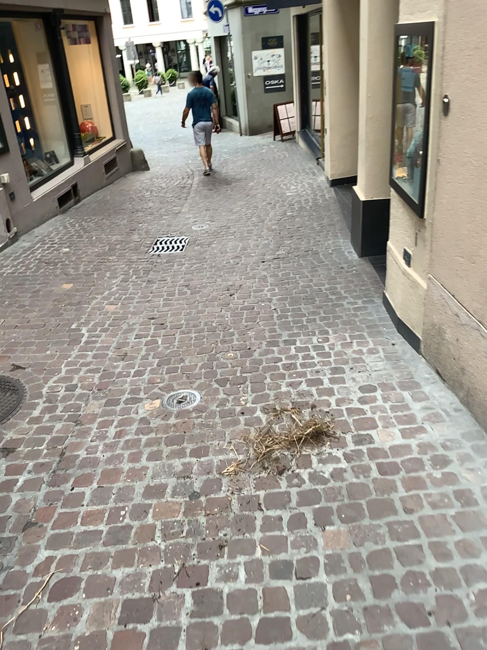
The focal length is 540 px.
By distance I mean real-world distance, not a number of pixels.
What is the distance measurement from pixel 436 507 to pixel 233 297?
248cm

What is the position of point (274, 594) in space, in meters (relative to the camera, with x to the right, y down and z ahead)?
(0.10, 0.88, 1.73)

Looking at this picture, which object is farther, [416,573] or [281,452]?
[281,452]

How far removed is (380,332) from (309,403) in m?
0.92

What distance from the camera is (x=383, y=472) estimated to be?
2.18 meters

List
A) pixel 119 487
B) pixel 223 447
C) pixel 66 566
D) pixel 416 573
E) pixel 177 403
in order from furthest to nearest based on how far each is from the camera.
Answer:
pixel 177 403 → pixel 223 447 → pixel 119 487 → pixel 66 566 → pixel 416 573

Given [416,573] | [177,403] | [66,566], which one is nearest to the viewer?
[416,573]

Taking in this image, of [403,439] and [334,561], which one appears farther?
[403,439]

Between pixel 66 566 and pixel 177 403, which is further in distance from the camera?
pixel 177 403

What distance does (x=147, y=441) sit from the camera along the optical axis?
2.57m

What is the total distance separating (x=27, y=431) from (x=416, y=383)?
6.54ft

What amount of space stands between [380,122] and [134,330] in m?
2.46

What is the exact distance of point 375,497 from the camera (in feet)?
6.75

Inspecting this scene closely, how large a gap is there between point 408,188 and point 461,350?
1.10 m

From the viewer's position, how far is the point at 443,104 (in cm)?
233

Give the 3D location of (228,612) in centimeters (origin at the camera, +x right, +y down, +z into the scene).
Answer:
(-4, 92, 169)

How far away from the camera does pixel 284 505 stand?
82.1 inches

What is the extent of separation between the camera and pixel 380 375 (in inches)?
114

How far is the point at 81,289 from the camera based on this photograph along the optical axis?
180 inches

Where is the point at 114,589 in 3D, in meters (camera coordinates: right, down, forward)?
(-0.43, 0.91, 1.82)

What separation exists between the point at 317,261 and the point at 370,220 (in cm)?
56

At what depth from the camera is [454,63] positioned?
2.20 meters

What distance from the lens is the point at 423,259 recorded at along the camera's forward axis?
9.24 ft
